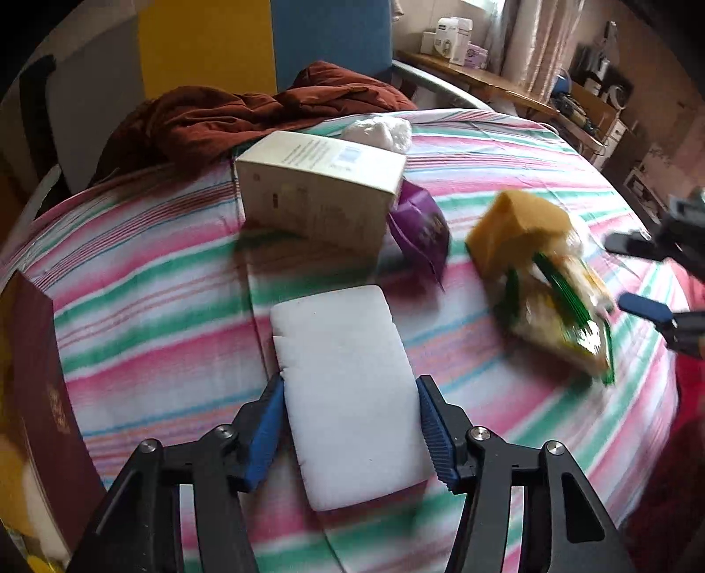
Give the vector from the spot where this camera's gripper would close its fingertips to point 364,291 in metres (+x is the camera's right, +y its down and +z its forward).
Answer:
(0.007, -0.043, 0.007)

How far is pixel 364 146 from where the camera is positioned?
158mm

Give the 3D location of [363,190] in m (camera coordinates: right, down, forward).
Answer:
(0.007, -0.064, 0.137)

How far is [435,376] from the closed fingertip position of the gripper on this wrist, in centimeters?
4.6

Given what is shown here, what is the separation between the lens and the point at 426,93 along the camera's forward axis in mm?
929

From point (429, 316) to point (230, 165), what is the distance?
0.227 m

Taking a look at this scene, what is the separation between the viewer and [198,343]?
0.134 metres

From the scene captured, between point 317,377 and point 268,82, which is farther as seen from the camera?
point 268,82

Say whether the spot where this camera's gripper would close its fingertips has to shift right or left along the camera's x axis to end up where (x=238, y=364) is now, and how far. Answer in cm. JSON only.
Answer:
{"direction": "left", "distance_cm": 5.9}

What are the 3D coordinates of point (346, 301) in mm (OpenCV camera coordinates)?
(-3, -4, 133)

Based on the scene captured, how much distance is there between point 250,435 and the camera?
72 millimetres

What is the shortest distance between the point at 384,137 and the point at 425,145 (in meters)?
0.076

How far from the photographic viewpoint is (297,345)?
11.6 cm

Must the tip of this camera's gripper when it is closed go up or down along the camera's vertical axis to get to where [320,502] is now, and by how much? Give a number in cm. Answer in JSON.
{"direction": "down", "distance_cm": 4.0}

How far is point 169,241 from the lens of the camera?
0.552 feet

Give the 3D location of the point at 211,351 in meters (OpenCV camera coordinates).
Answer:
(-0.076, 0.023, 0.133)

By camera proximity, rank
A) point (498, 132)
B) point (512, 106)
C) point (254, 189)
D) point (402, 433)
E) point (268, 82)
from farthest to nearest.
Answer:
point (512, 106) → point (268, 82) → point (498, 132) → point (254, 189) → point (402, 433)

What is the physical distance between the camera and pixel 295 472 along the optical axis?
10.7 cm

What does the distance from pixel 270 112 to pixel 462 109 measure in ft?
0.944

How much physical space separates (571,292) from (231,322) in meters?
0.214

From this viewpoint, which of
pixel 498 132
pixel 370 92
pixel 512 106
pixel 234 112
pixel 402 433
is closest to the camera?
pixel 402 433

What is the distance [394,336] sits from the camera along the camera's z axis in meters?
0.123

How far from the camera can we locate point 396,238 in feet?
0.497

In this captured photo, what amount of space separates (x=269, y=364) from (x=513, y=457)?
0.116m

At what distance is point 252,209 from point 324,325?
0.105 metres

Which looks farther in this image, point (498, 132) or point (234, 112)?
point (498, 132)

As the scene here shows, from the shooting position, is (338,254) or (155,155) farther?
(155,155)
